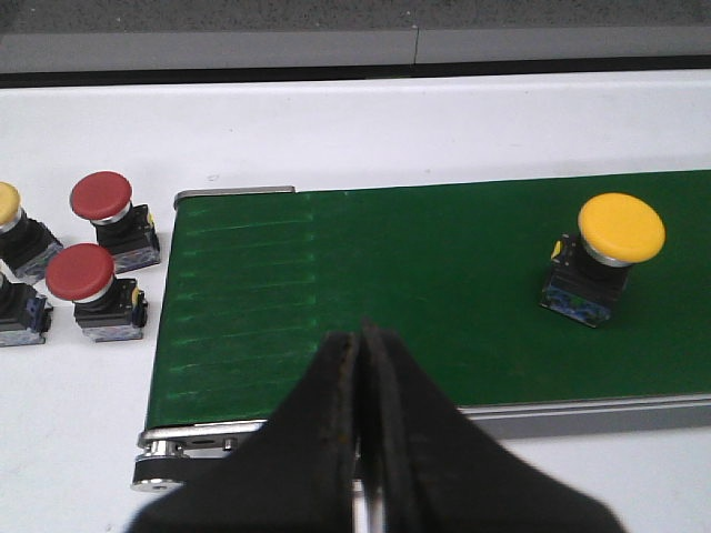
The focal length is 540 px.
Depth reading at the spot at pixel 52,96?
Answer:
around 50.6 cm
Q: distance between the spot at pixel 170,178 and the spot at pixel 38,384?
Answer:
around 18.2 cm
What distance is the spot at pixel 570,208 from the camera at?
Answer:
around 35.2 cm
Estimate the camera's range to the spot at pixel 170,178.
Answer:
around 45.3 cm
